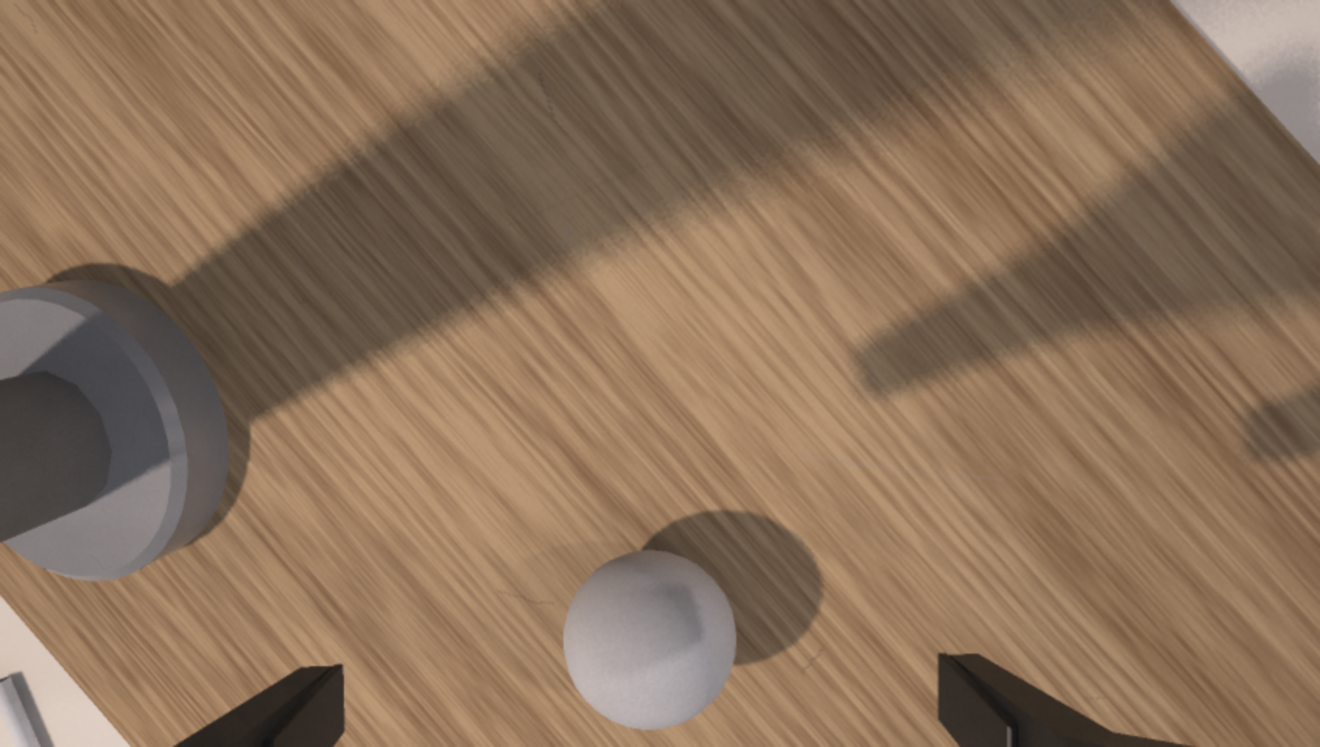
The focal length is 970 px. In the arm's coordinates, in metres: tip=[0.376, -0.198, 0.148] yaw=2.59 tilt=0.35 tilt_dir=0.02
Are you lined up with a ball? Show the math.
Ball: at (649, 640)
Spot straight below the gripper: (753, 491)
Offset right in the picture ≈ -0.016 m
Offset up in the picture ≈ -0.023 m
Picture right, in the arm's axes = (cos(yaw), sin(yaw)) = (cos(2.59), sin(2.59)) = (-0.852, 0.524)
Picture up, in the arm's axes = (-sin(yaw), cos(yaw)) = (-0.524, -0.852)
Move = offset right × picture right + offset up × picture up = -0.016 × (-0.852, 0.524) + (-0.023) × (-0.524, -0.852) = (0.026, 0.011) m
Target = tip + move = (0.376, -0.198) + (0.026, 0.011) = (0.402, -0.187) m
Length of the move = √(0.026² + 0.011²) = 0.028 m
Lined up (within 0.02 m)? 0.028 ≥ 0.02, so no
